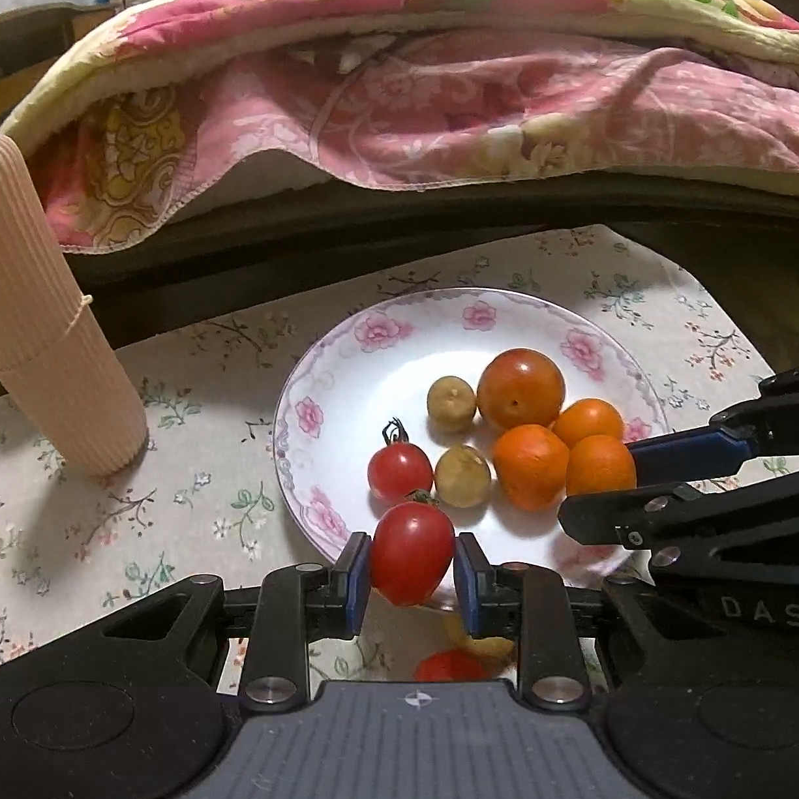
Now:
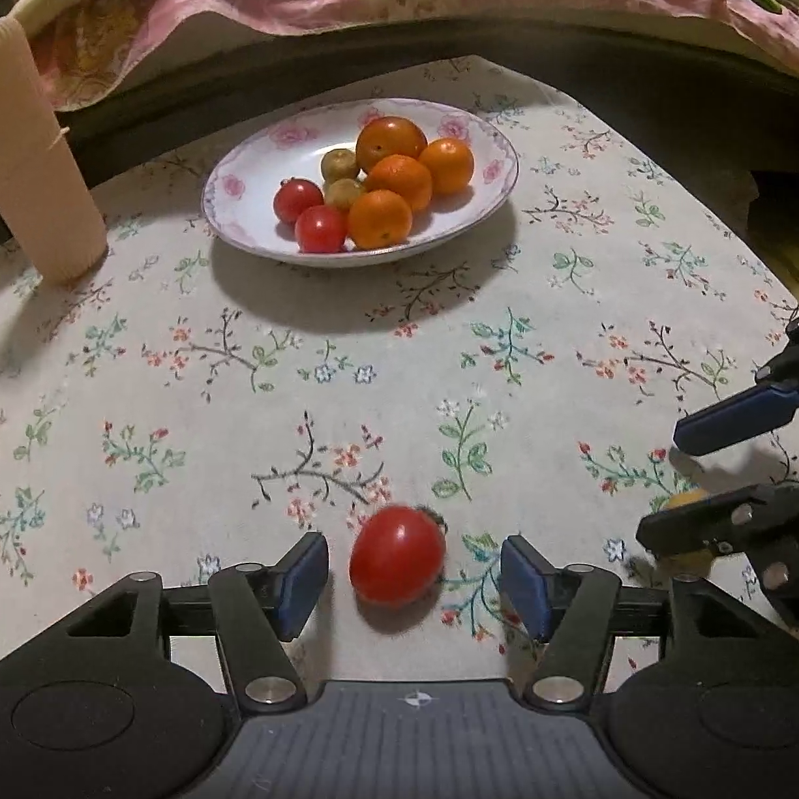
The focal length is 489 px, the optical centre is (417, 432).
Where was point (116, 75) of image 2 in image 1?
[156, 214]
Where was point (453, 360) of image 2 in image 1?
hidden
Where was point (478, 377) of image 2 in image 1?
hidden
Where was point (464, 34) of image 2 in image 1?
[587, 192]
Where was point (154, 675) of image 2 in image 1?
on the gripper
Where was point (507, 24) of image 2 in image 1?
[634, 179]
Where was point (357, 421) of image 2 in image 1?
hidden
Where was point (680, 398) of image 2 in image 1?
hidden
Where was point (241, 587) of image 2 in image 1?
on the gripper
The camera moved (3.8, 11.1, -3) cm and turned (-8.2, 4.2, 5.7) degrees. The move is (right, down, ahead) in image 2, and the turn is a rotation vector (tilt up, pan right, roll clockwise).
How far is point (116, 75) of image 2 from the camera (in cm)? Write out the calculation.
Same point in image 1: (156, 214)
Lens distortion: too large to triangulate
Depth ≈ 21.6 cm
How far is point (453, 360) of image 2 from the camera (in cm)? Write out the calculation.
Same point in image 1: hidden, so can't triangulate
Depth ≈ 21.6 cm
